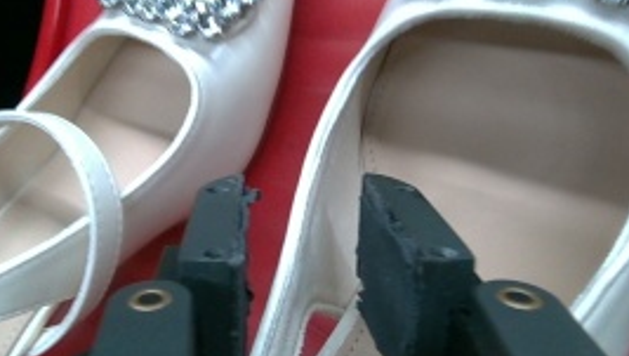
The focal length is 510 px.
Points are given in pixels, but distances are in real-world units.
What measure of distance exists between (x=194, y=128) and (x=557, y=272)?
9.7cm

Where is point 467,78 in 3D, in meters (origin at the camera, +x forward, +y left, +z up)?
(0.142, -0.040, 0.026)

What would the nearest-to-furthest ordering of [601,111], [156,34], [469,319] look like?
[469,319]
[601,111]
[156,34]

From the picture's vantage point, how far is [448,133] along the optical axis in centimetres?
14.5

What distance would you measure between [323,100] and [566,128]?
0.242ft

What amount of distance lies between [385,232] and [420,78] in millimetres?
74

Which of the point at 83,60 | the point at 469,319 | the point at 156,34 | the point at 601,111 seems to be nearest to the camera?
the point at 469,319

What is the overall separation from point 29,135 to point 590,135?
6.23 inches

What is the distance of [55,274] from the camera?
0.125 m

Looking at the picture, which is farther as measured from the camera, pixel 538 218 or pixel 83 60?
pixel 83 60

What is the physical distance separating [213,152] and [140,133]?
0.042m

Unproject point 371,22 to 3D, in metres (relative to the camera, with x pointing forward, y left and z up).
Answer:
(0.172, -0.018, 0.051)

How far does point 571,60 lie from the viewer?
126 millimetres

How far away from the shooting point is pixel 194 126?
0.140 meters

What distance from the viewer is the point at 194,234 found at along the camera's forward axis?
0.082 meters

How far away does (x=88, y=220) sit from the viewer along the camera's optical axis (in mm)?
125

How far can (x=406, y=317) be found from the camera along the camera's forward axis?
3.08 inches

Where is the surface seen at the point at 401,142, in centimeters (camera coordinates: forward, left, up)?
(15.3, -2.5, 1.0)

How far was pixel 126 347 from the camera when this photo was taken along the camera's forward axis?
0.060 m

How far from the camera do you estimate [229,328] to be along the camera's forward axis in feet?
0.251

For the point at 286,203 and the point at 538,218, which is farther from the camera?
the point at 286,203

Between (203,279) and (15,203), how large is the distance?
12.0cm

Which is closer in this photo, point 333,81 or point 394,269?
point 394,269
